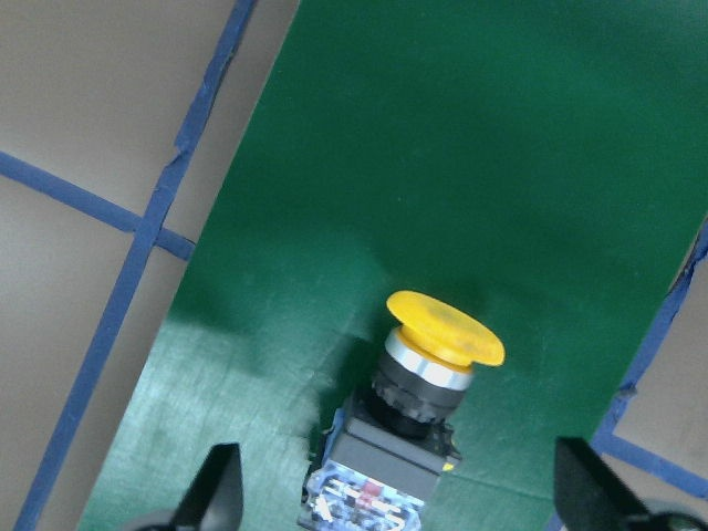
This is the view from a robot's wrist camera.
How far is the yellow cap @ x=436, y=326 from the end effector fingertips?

0.041 metres

